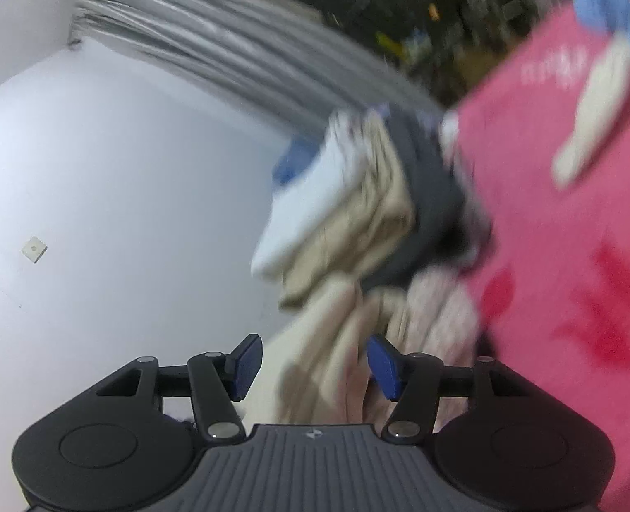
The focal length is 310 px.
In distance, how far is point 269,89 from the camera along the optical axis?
133.8cm

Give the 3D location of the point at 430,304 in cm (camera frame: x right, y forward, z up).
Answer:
(8.3, 20.9, -3.4)

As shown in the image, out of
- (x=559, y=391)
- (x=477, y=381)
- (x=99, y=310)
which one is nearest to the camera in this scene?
(x=477, y=381)

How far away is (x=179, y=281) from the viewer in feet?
3.468

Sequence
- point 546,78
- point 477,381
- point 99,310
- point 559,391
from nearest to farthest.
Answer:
point 477,381, point 559,391, point 546,78, point 99,310

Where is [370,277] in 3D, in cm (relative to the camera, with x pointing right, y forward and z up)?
(6.2, 33.9, -2.3)

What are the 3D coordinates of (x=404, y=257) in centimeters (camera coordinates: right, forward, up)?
(9.1, 30.4, -0.1)

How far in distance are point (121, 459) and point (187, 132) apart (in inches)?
63.23

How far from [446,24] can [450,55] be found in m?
0.326

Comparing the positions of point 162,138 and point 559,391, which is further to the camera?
point 162,138

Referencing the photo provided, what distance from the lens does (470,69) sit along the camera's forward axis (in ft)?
5.813

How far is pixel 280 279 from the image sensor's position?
414 millimetres

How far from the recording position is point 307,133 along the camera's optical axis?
1474 millimetres

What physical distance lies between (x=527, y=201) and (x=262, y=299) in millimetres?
1053

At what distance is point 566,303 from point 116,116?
5.606 feet

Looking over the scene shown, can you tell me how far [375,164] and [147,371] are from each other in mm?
303

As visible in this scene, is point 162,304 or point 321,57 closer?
point 162,304

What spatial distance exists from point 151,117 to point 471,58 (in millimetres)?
2320

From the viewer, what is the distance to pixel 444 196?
0.264 m

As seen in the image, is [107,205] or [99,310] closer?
[99,310]

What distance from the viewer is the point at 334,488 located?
41mm

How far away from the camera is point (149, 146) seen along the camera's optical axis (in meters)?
1.229

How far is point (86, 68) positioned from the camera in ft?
3.752
